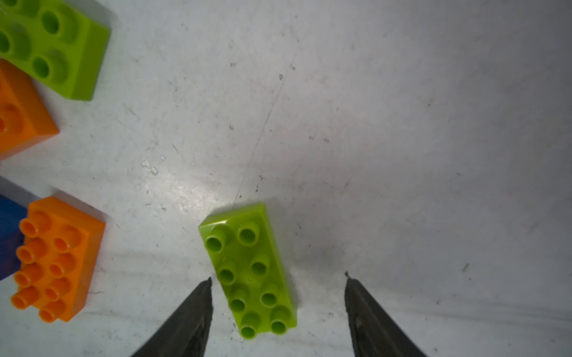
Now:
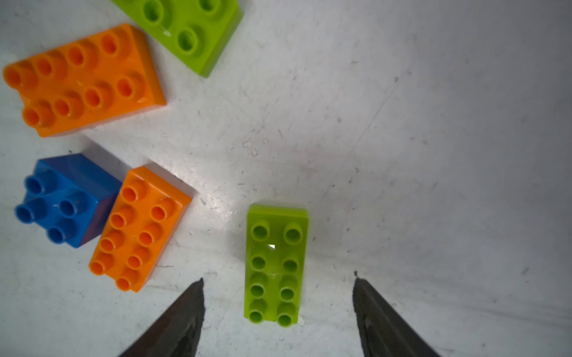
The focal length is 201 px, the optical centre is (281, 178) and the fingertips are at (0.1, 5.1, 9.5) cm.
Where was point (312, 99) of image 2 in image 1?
[199, 109]
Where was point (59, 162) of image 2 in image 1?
out of view
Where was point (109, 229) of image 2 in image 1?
[23, 263]
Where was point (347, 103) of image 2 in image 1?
[235, 109]
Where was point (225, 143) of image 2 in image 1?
[124, 164]
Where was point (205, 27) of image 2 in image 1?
[63, 50]
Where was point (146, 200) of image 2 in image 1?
[51, 231]
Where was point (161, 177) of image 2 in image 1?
[71, 205]
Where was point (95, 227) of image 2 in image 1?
[13, 262]
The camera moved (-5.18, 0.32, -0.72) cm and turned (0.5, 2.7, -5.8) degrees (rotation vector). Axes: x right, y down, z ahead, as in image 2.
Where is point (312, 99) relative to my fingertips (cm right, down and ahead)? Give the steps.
In image 1: (199, 109)
Lens distortion: small
Without the rotation = (199, 109) rotated by (-0.5, -2.7, 5.8) degrees = (196, 101)
Shift in x = 196 − 312 = -116 px
Pixels from centre = 196 − 281 = -85 px
Depth = (focal length × move right − pixels from centre × move ahead) / shift = (201 × (-5.18) − (-85) × (-0.72)) / (-116) = (-1041.18 − 61.2) / (-116) = -1102.38 / (-116) = 9.5 cm
Right of the camera ≈ 1.5 cm
Down from the camera ≈ -3.5 cm
From the fingertips = (right, down, depth) − fingertips = (1.5, -3.5, 9.5) − (0.1, 5.1, 9.5) = (1.4, -8.6, 0.0) cm
Between the fingers? no
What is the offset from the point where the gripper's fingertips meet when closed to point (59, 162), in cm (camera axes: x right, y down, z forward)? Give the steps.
In image 1: out of view, so can't triangulate
Estimated depth ≈ 9.5 cm
Right of the camera = (x − centre x) × depth / focal length = (59 − 281) × 9.5 / 201 = -10.5 cm
Down from the camera = (y − centre y) × depth / focal length = (162 − 178) × 9.5 / 201 = -0.8 cm
From the fingertips = (right, down, depth) − fingertips = (-10.5, -0.8, 9.5) − (0.1, 5.1, 9.5) = (-10.6, -5.9, 0.0) cm
Between the fingers? no
